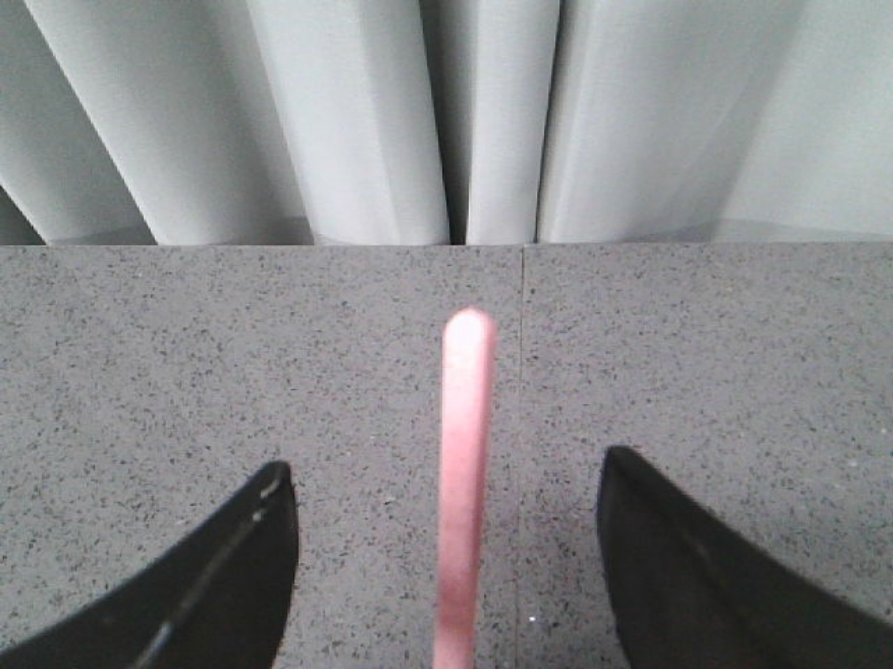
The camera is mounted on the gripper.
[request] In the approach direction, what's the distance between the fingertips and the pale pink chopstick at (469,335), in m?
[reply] 0.008 meters.
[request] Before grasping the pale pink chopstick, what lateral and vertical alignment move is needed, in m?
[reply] 0.002 meters to the right and 0.028 meters up.
